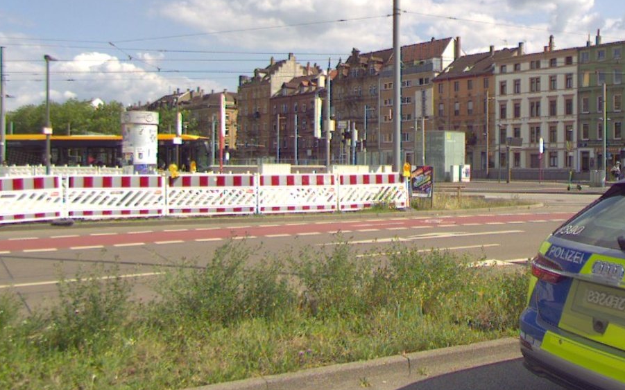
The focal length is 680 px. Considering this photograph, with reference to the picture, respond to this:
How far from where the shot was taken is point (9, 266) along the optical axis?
9.92 meters

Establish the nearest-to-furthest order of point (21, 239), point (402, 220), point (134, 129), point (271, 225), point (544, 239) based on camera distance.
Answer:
point (544, 239)
point (21, 239)
point (271, 225)
point (402, 220)
point (134, 129)

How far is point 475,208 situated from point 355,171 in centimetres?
353

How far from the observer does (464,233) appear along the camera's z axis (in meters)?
12.9

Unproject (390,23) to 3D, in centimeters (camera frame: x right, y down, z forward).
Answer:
(263, -557, 2254)

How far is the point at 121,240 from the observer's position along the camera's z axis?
491 inches

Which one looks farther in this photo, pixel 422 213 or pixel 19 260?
pixel 422 213

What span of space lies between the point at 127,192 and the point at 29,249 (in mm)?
10695

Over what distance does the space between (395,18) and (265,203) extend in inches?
340

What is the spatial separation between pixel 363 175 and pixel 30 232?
819cm

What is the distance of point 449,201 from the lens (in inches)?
795

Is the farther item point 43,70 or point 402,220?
point 43,70

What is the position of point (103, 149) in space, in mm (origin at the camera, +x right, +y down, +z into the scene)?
(-11853, -2615, 41358)

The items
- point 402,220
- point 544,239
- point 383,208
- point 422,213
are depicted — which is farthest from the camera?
point 383,208

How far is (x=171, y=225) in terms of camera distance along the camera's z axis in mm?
14695

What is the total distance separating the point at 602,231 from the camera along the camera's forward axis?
363cm

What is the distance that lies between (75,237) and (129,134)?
374 inches

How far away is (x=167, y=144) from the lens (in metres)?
40.8

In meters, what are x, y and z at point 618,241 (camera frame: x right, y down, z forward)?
(1.52, 0.23, 3.24)

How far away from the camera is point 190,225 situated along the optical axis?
583 inches

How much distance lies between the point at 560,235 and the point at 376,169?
14.9 m

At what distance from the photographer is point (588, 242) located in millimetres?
3422

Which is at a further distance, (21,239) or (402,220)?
(402,220)
